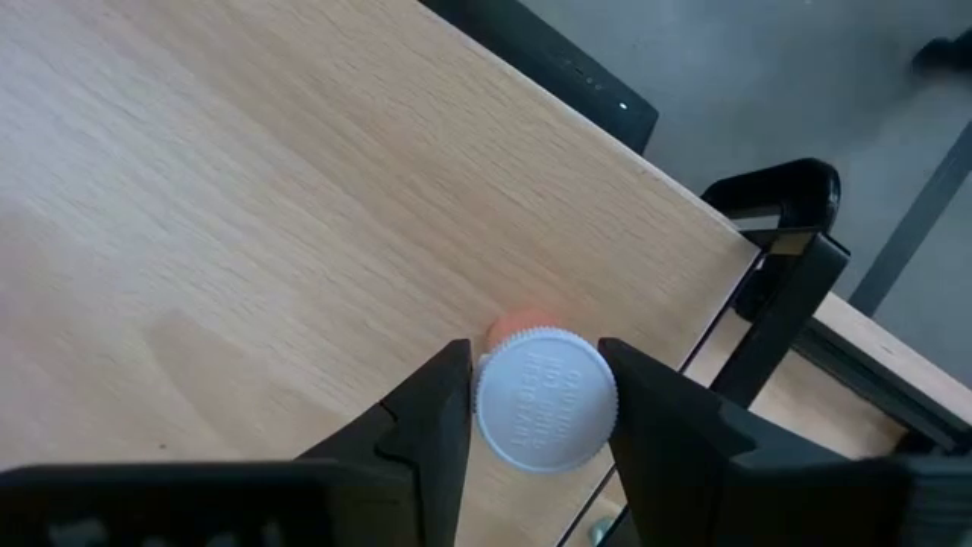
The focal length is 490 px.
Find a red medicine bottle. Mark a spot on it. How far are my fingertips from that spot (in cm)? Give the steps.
Where the fingertips would meet: pixel (544, 357), depth ≈ 10.9 cm
Red medicine bottle: pixel (542, 394), depth ≈ 8.6 cm
Forward = object depth - fingertip depth = 8.6 - 10.9 = -2.3 cm
Right of the fingertips ≈ -0.2 cm
Down from the fingertips ≈ 0.3 cm
Distance = √(forward² + right² + down²) = √((-2.3)² + (-0.2)² + 0.3²) = 2.3 cm
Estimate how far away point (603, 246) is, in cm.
14.9
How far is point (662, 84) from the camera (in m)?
1.087
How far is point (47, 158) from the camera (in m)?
0.141
